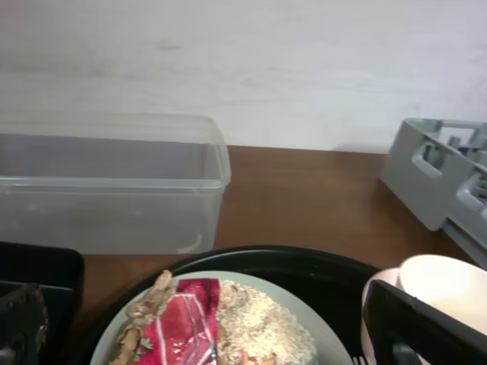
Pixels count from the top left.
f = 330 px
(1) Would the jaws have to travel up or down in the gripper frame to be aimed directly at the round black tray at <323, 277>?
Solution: Move the gripper down.
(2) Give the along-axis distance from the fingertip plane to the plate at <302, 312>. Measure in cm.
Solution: Approximately 13.1 cm.
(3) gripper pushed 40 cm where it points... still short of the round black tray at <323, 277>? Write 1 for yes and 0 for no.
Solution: 0
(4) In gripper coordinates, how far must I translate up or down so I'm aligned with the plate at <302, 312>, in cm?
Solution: The gripper should go 15.0 cm down.
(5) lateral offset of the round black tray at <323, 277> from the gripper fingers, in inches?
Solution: Roughly 4.7 in to the right.
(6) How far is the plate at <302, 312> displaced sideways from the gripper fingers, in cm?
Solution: Maybe 8.2 cm to the right.
